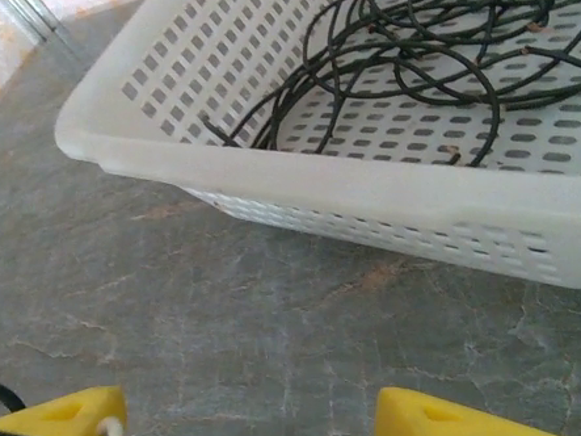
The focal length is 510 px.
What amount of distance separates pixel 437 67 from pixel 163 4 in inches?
6.10

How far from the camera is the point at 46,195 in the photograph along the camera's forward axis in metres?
0.419

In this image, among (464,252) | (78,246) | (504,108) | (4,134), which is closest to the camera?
(464,252)

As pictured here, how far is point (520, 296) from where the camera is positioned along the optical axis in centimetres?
20.7

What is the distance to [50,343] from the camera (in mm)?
308

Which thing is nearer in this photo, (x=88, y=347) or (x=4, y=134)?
(x=88, y=347)

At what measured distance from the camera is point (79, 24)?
646mm

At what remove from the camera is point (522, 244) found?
0.160 meters

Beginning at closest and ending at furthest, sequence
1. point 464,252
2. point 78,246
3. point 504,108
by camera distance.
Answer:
point 464,252
point 504,108
point 78,246

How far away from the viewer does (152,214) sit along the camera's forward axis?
33.9cm

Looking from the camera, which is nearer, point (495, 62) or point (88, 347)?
point (495, 62)

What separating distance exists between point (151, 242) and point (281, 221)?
0.111 metres

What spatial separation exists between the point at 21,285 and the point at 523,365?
32.6 cm

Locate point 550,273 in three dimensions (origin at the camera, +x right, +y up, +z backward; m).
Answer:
(0.089, -0.019, -0.182)

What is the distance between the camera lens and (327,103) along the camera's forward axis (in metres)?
0.316

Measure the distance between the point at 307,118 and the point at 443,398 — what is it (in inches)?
7.13

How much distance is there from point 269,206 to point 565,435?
0.135m

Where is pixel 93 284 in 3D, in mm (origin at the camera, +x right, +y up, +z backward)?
(-128, -43, -324)

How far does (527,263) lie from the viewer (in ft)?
0.586

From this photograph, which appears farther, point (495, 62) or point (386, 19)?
point (386, 19)

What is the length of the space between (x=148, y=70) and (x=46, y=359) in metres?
0.184

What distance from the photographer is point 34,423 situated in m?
0.073

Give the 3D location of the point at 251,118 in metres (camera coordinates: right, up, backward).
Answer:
(-0.025, 0.060, -0.312)
